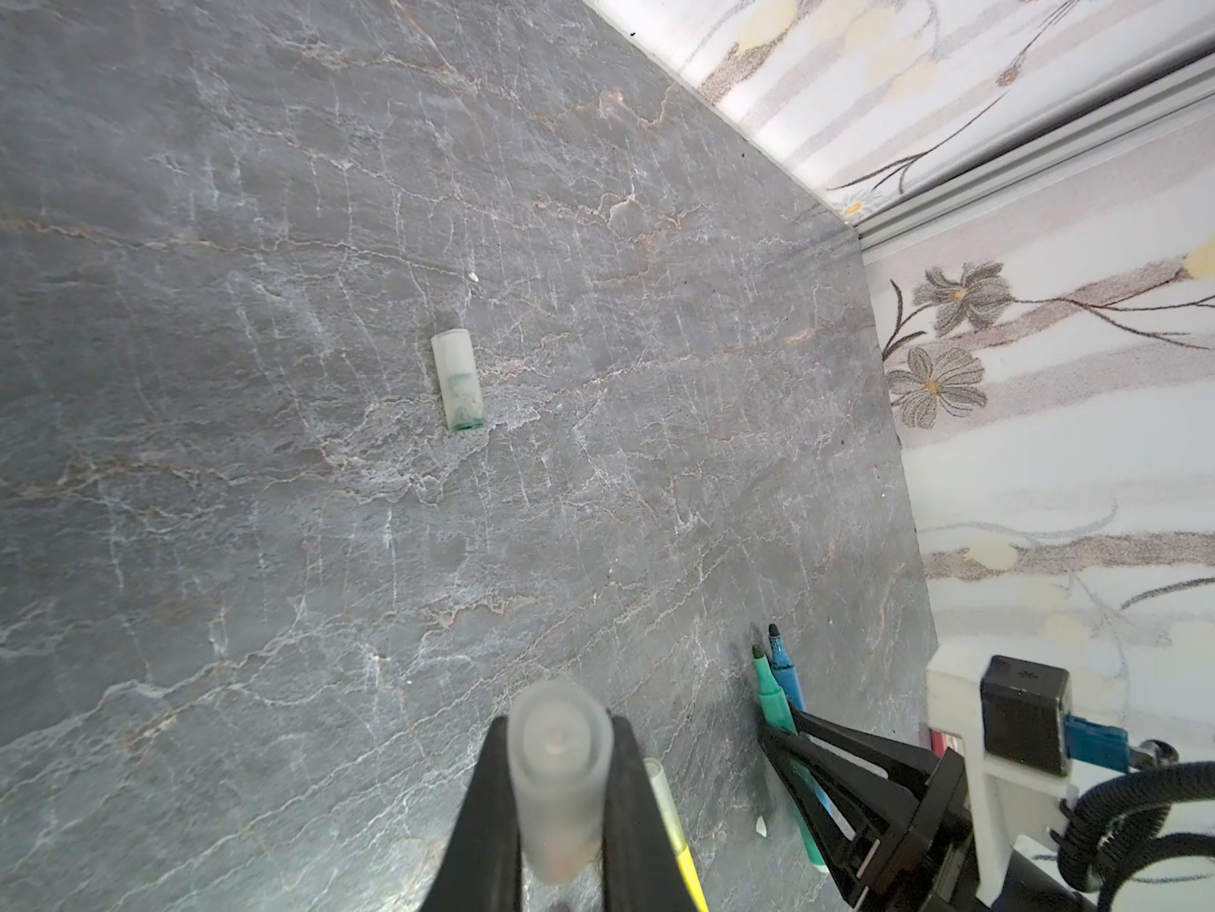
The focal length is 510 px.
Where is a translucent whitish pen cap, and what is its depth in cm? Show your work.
Position in the image: (558, 726)
Edges: (512, 782), (605, 782)
Span in pixels = 605 - 512 = 93 px
True span ≈ 1.4 cm
Distance = focal length * true span / span in pixels = 510 * 1.4 / 93 = 7.7 cm
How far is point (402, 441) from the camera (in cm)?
18.7
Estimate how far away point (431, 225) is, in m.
0.213
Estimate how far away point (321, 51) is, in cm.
19.3
